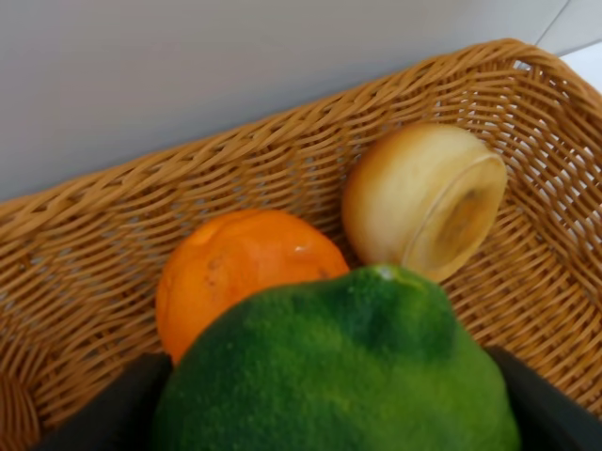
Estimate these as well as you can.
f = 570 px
Measure how far the orange near 240,268 is from the gripper's fingertips. Give it in centimeters. Roughly is fine.
=> about 7 cm
State the lateral offset of the basket near 86,236 with respect to the gripper tips. Give it in centimeters. Roughly is fine.
=> 8 cm to the left
Along the approach direction, how far must the gripper still advance to reach the basket near 86,236 in centimeters? Roughly is fine.
=> about 8 cm
Estimate how far from the lens the lime near 339,377 is. Give it in centimeters. Roughly is fine.
=> about 8 cm
